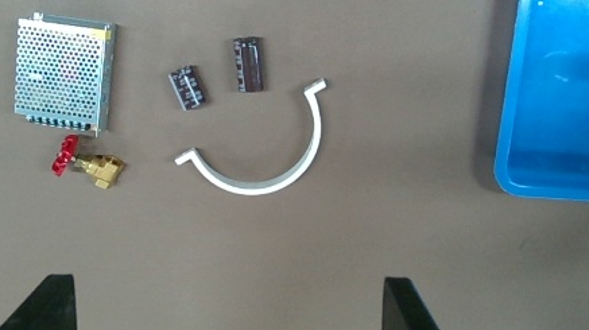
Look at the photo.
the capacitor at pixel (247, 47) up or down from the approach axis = Up.
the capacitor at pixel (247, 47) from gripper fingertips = 18 inches.
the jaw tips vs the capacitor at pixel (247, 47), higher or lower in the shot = Lower.
